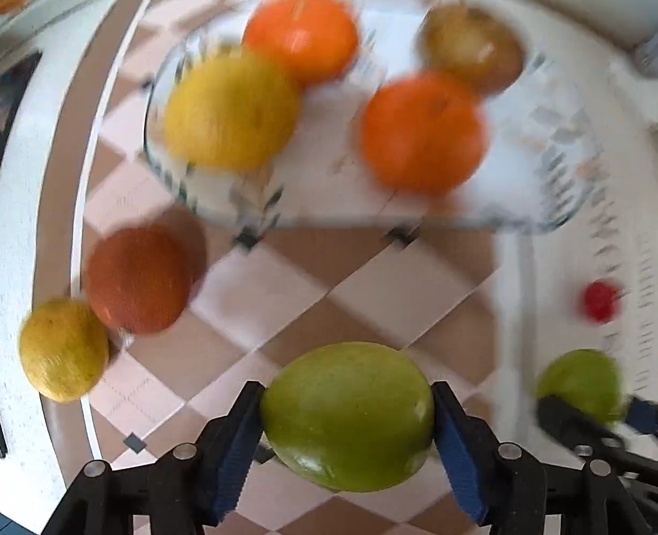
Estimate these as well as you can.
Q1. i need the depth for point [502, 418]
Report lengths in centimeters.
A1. approximately 17.8 cm

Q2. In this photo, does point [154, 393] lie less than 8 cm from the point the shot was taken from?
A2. no

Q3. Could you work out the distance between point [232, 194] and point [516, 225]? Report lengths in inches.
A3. approximately 6.1 in

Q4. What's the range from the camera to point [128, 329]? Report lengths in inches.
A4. approximately 5.3 in

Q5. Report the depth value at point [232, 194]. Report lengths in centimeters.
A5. approximately 16.6 cm

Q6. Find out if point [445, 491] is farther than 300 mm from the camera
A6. no

